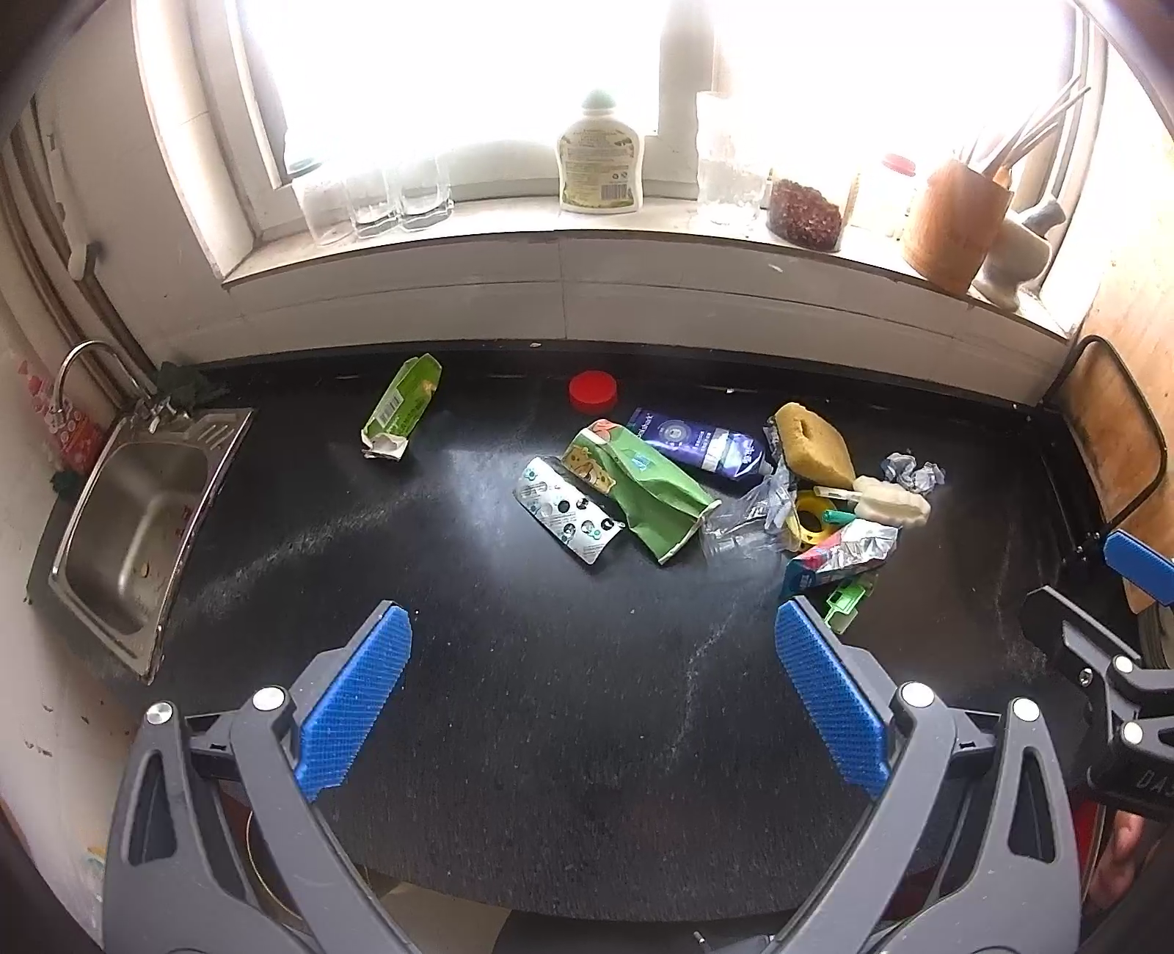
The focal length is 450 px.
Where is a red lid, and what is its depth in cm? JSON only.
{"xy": [593, 387], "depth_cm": 44.7}
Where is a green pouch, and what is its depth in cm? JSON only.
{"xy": [646, 489], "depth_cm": 34.8}
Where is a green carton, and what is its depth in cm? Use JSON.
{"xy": [402, 415], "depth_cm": 42.7}
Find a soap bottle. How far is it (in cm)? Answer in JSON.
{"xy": [599, 158], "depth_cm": 31.6}
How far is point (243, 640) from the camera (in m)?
0.319
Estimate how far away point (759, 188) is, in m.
0.320
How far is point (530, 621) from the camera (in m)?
0.335
